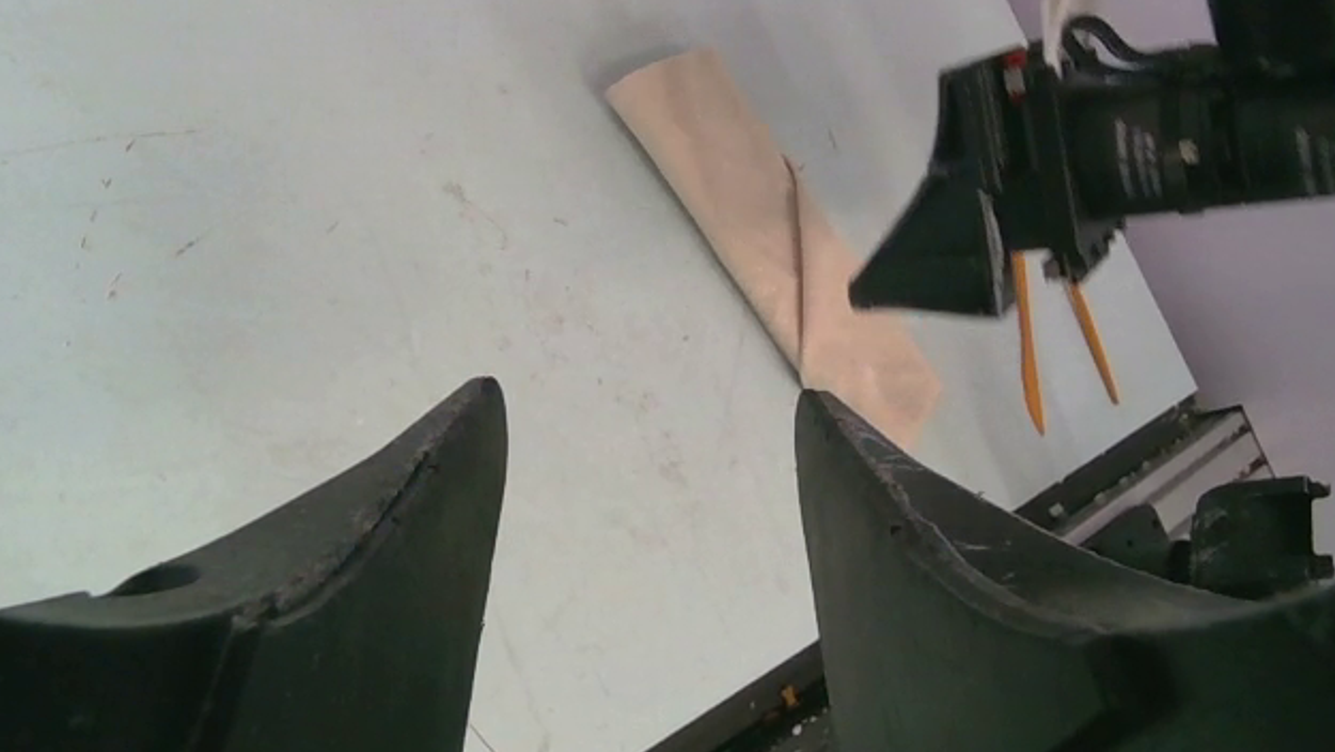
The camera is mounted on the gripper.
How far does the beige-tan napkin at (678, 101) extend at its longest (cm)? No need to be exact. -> 27 cm
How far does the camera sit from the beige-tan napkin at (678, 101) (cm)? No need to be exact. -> 54 cm
